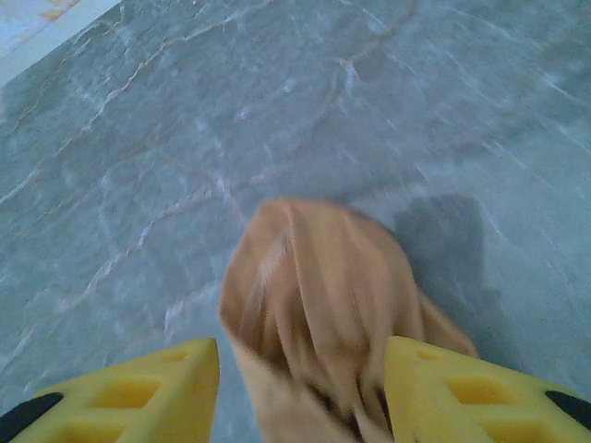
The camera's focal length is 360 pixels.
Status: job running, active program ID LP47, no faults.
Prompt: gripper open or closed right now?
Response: It's open.

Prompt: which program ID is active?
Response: The active program ID is LP47.

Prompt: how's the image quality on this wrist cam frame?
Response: The image is soft and a bit blurry, with fairly dim lighting.

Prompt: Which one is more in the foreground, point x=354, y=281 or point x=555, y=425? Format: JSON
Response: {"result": "point x=555, y=425"}

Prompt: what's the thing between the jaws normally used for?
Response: It looks like a piece of cloth, normally used for wiping or covering things.

